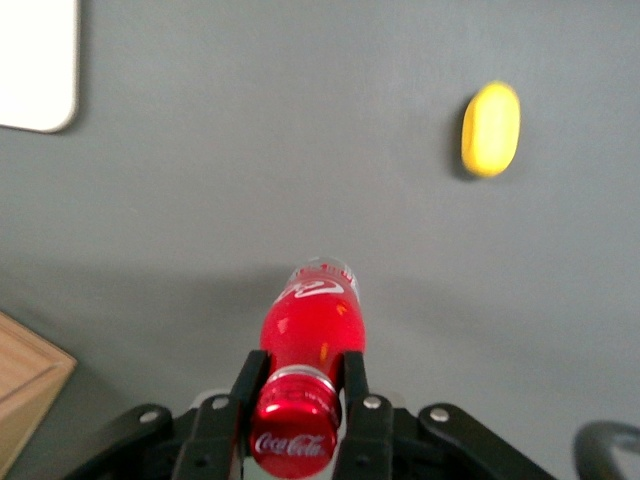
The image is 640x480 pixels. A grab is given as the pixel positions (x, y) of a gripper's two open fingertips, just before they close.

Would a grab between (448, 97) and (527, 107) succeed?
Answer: Yes

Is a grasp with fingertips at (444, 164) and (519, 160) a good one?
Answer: Yes

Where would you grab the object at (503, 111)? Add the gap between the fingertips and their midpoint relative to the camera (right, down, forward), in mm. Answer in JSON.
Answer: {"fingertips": [[445, 157], [522, 112]], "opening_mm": 88, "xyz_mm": [163, -108, 391]}

